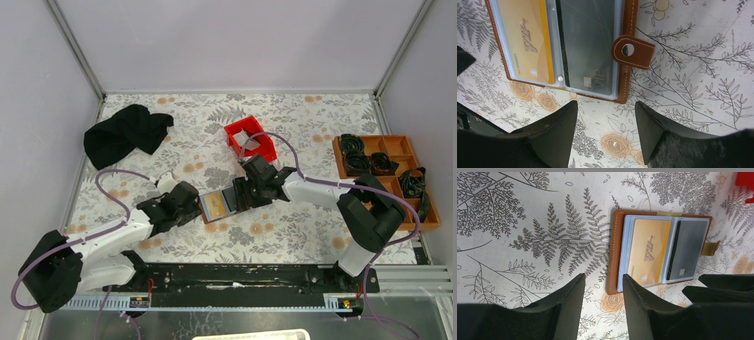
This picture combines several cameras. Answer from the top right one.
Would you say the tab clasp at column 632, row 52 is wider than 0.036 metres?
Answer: No.
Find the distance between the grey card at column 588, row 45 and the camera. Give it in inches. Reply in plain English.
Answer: The camera is separated from the grey card at column 588, row 45 by 5.3 inches.
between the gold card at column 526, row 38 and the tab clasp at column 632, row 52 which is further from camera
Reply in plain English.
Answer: For the gold card at column 526, row 38 versus the tab clasp at column 632, row 52, the deeper object is the gold card.
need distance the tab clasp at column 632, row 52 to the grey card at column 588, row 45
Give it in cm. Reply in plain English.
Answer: In the real scene, the tab clasp at column 632, row 52 and the grey card at column 588, row 45 are separated by 4.5 centimetres, point to point.
